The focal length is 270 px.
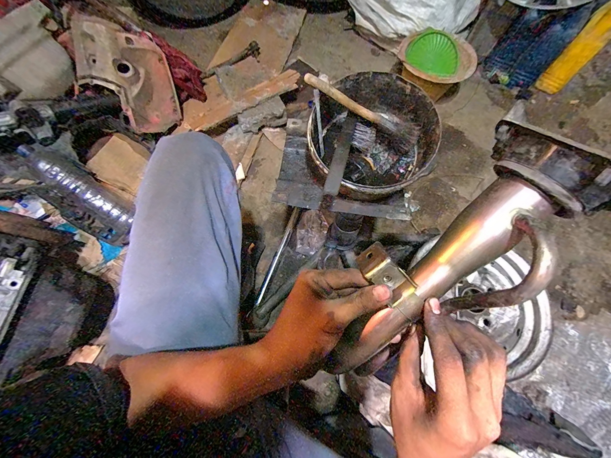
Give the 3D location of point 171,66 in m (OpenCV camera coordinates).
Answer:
(-0.425, -0.512, 0.845)

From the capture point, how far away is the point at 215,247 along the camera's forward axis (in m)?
0.403

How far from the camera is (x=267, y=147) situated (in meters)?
0.962

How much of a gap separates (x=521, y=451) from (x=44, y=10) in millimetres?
1703

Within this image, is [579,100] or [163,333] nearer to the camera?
[163,333]

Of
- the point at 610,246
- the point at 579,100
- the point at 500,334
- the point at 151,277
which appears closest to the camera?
the point at 151,277

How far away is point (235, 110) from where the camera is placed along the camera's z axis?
868mm

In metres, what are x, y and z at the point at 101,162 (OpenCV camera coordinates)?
(-0.612, -0.198, 0.802)

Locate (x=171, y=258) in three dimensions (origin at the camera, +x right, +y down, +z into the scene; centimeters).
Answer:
(-18.4, 4.1, 36.6)

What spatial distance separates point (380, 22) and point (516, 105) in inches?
25.57

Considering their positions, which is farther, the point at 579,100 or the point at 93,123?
the point at 579,100

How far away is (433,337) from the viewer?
21.3 cm

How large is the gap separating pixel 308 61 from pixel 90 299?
3.658 ft

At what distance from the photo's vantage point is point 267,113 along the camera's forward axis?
0.897 metres

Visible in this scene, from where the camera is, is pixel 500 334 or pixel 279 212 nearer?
pixel 500 334

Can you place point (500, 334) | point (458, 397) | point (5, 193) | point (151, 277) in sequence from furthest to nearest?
1. point (5, 193)
2. point (500, 334)
3. point (151, 277)
4. point (458, 397)

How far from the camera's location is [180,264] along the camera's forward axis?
37.3 centimetres

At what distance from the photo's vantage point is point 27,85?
0.783 meters

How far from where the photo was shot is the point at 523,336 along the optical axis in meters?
0.669

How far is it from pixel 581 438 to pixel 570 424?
0.030 m

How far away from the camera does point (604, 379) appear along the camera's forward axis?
724 mm

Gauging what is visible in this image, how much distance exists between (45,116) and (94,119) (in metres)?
0.107

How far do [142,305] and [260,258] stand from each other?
472 mm
